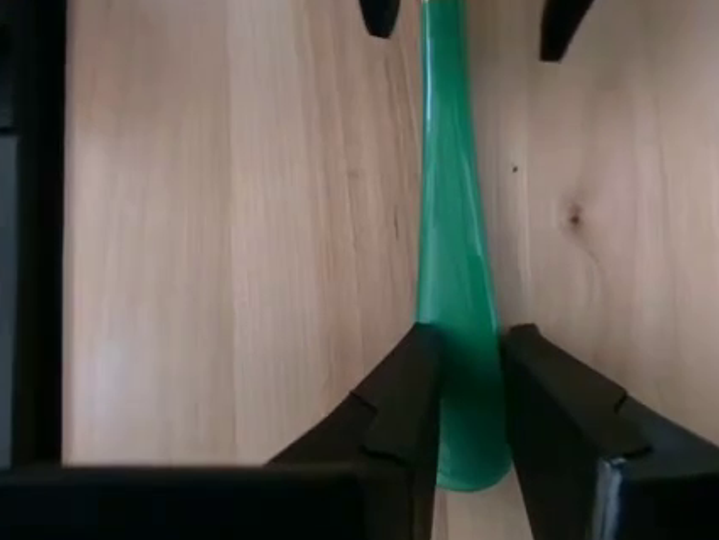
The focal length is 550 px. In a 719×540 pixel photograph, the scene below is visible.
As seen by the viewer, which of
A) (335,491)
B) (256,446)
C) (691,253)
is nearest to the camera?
(335,491)

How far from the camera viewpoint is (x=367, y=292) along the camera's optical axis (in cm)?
10.3

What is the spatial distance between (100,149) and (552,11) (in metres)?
0.092

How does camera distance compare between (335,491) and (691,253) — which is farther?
(691,253)

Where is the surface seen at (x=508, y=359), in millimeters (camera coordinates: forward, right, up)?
(93, 26, -15)

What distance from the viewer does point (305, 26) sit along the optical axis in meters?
0.107

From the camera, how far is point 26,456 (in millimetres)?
127

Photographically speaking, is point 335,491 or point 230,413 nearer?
point 335,491

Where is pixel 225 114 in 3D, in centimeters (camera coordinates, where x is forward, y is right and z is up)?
(11.1, -2.6, 3.0)

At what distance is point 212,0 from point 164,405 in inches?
3.16

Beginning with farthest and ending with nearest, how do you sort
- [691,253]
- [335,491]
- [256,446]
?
[256,446] > [691,253] > [335,491]

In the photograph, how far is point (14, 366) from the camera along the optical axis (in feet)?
0.408

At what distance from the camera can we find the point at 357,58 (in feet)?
0.345

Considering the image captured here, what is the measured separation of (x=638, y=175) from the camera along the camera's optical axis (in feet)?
0.295

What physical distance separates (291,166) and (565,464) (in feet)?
0.231

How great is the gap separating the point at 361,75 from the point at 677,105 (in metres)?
0.057

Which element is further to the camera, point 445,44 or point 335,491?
point 445,44

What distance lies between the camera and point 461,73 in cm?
9.7

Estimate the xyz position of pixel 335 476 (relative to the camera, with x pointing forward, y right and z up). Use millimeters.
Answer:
(36, -1, -13)

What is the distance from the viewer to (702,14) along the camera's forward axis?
87 mm

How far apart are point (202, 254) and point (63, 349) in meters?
0.037

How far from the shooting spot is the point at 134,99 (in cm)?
11.7

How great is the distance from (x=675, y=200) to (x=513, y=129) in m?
0.030
